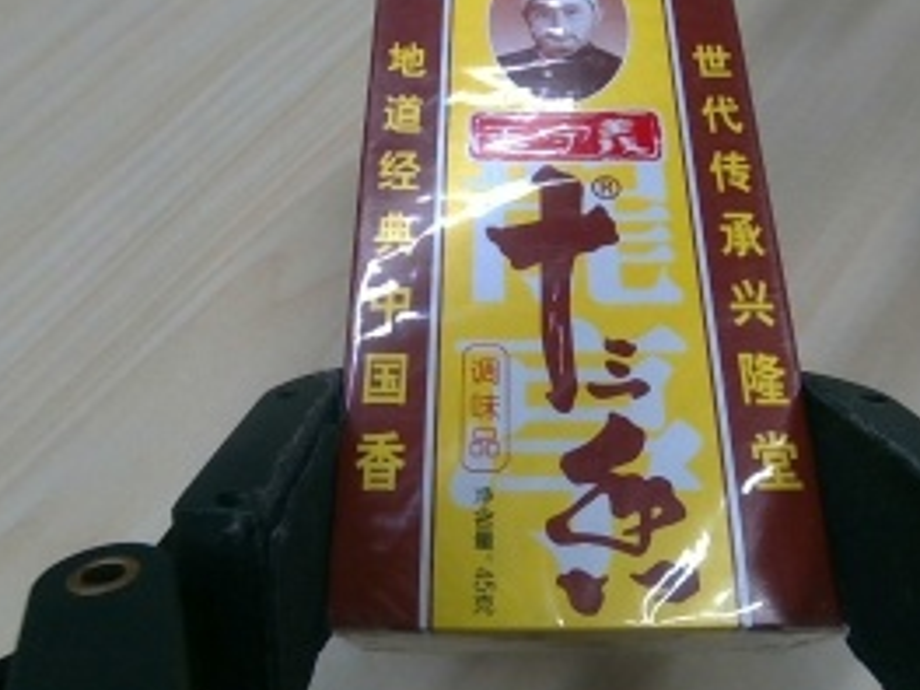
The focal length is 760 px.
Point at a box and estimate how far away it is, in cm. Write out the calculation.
Location: (578, 474)
Opposite edges: (355, 297), (785, 297)
Span in the image = 785 - 355 = 430 px
Real span ≈ 4.9 cm
Depth = focal length · real span / span in the image = 760 · 4.9 / 430 = 8.7 cm
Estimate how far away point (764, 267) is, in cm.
8.8
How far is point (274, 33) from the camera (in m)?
0.219
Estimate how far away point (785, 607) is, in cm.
7.5
